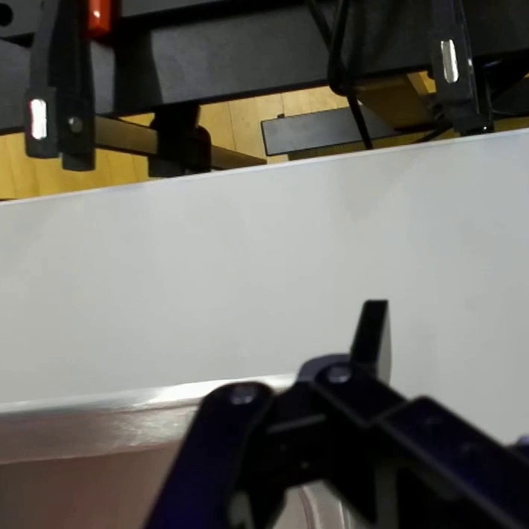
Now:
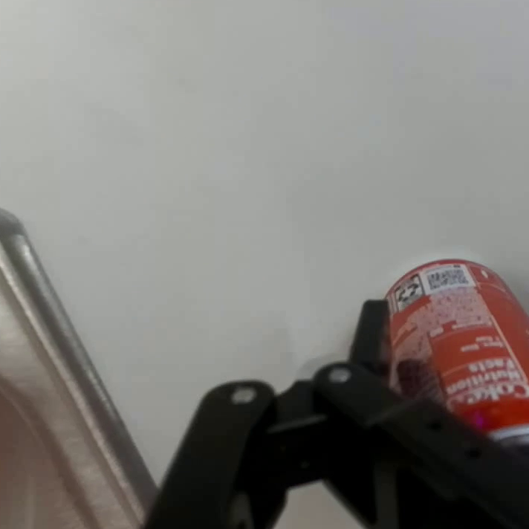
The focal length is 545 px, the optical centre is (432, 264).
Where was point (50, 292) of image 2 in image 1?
hidden
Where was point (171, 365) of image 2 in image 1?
hidden
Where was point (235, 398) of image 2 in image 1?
on the gripper
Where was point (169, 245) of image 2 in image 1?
hidden
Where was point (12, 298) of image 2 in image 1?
hidden
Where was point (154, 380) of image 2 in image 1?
hidden
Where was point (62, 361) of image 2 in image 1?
hidden
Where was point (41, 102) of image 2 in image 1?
hidden
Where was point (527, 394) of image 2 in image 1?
out of view
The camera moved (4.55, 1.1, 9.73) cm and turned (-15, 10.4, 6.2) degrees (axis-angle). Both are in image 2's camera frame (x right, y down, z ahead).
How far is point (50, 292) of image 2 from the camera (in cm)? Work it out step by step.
Same point in image 1: hidden, so can't triangulate
Estimated depth ~ 19.7 cm
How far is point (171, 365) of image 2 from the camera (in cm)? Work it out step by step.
Same point in image 1: hidden, so can't triangulate
Estimated depth ~ 21.4 cm
